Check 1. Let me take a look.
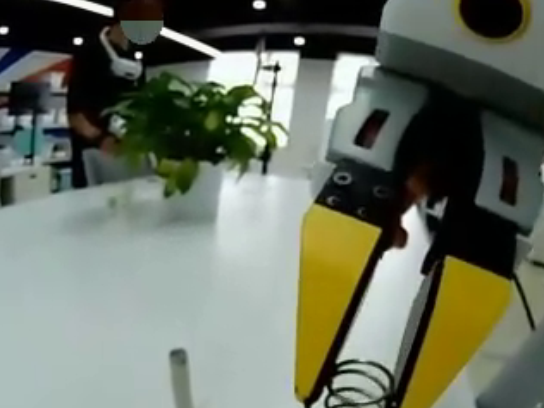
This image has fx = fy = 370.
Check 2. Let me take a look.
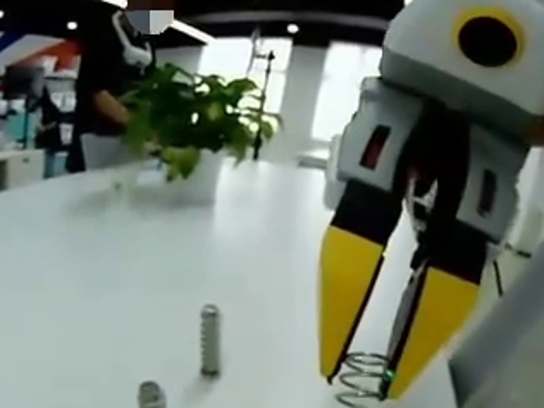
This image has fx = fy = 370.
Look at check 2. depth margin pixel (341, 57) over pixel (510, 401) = 4728mm
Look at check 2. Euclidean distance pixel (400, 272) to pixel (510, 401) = 313mm
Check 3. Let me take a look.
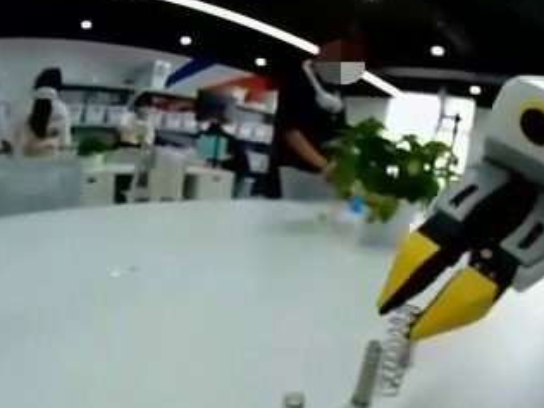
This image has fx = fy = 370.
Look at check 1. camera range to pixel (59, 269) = 466mm
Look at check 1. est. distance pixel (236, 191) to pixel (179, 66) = 4947mm
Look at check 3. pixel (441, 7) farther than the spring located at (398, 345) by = 3150mm
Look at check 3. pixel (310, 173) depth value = 1591mm
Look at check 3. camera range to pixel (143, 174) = 2848mm
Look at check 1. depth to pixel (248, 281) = 463mm
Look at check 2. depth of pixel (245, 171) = 1541mm
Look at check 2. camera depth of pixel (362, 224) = 124mm
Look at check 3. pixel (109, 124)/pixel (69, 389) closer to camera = pixel (69, 389)
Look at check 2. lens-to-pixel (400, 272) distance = 530mm
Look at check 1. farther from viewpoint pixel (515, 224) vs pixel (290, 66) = pixel (290, 66)
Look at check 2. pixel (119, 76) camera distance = 1263mm
